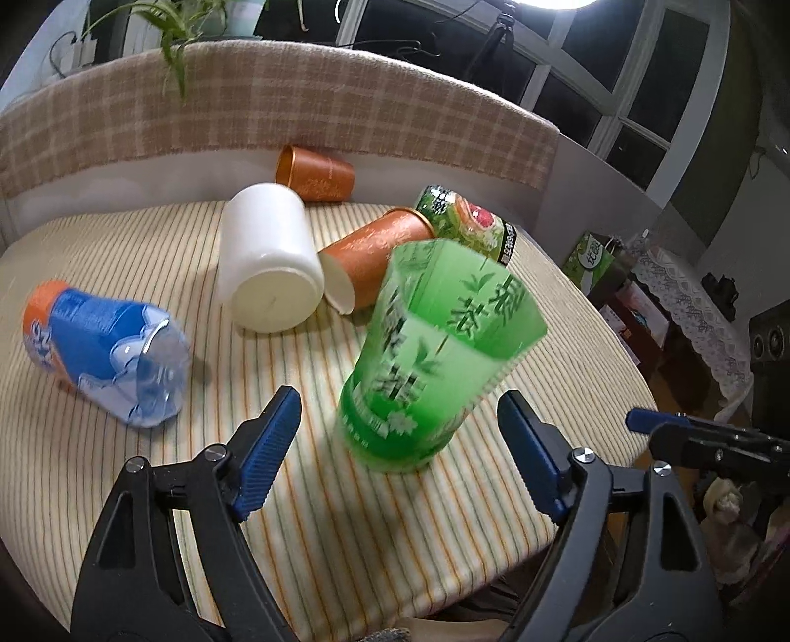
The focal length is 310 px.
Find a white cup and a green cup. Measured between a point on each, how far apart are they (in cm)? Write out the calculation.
White cup: pixel (270, 279), depth ≈ 16.7 cm
Green cup: pixel (434, 382), depth ≈ 9.8 cm
Gap across the image ≈ 9.6 cm
Depth gap = 16.7 − 9.8 = 6.9 cm
Total distance = √(gap across the image² + depth gap²) = √(9.6² + 6.9²) = 11.8 cm
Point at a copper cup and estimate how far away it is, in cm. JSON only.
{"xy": [316, 177], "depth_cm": 31.1}
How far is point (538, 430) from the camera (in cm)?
8.3
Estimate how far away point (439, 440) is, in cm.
13.3
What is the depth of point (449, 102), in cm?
33.3
